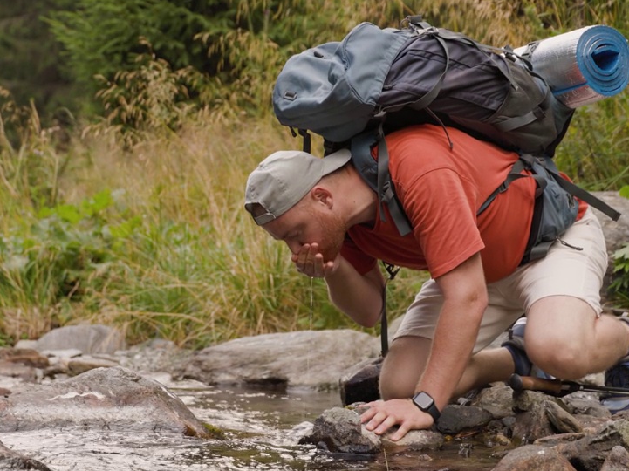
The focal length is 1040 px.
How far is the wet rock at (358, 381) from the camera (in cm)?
426.2
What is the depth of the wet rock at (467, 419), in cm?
368.9
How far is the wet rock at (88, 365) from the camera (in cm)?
538.7
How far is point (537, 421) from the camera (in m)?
3.55
